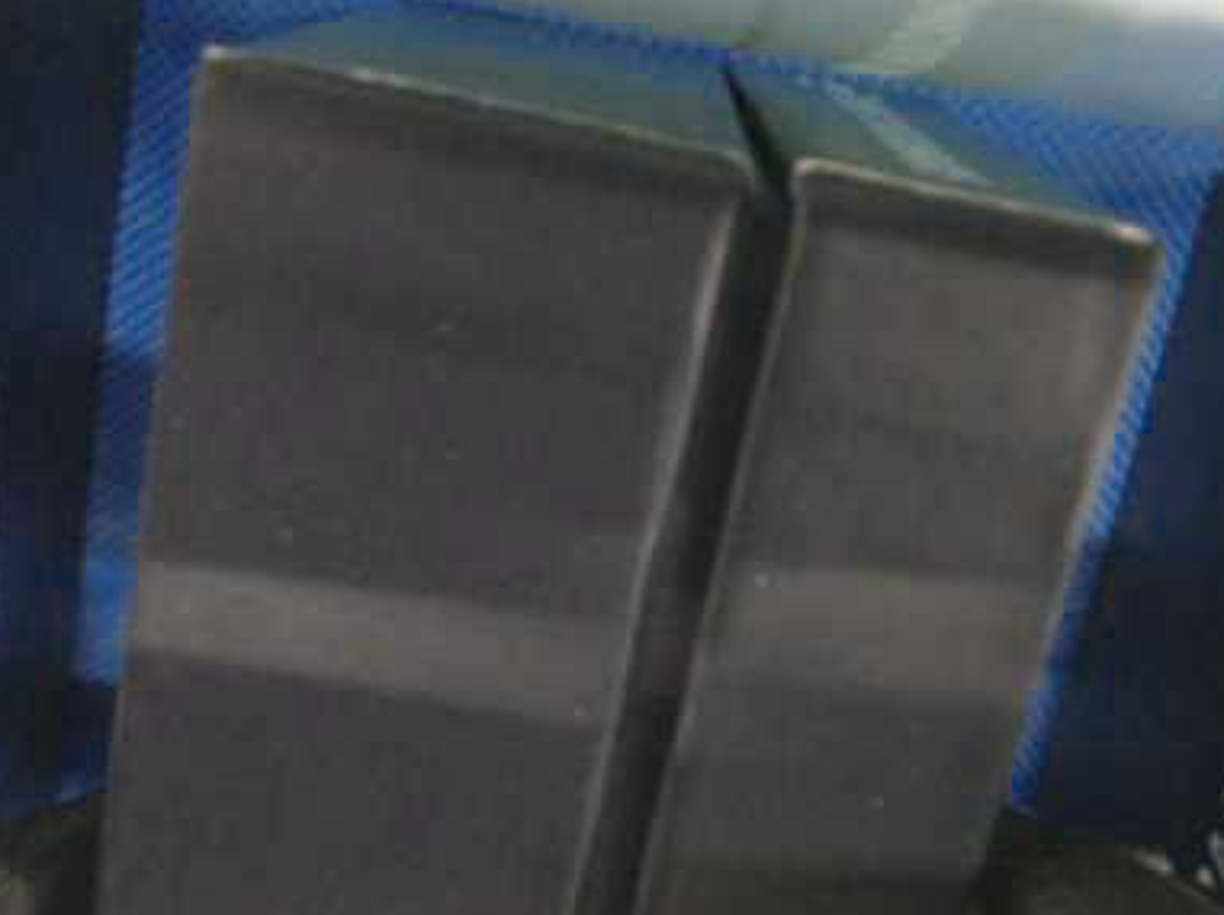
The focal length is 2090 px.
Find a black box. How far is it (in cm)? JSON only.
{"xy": [461, 370], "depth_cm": 11.4}
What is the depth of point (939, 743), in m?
0.123
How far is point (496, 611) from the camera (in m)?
0.120
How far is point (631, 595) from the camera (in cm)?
11.9
